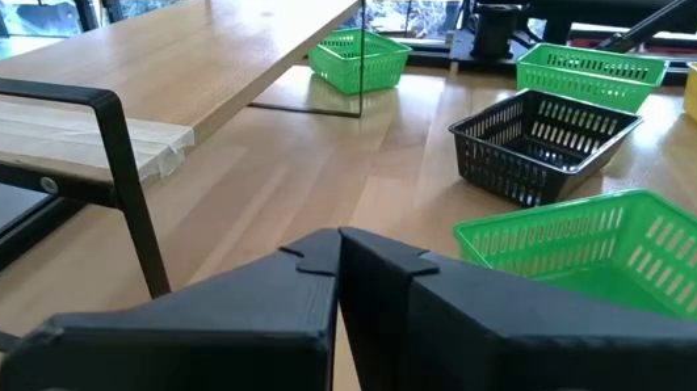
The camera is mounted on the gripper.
How much higher or lower than the tool line is the top green basket at [614, 247], as seen by the wrist camera in mm? Roughly is fine.
=> down: 103
Does reaching the top green basket at [614, 247] mean moving the hand left or right?
=> right
What advance is still needed to bring the fingertips level with the top green basket at [614, 247] in mm? Roughly is fine. Leave out the unit.
=> 180
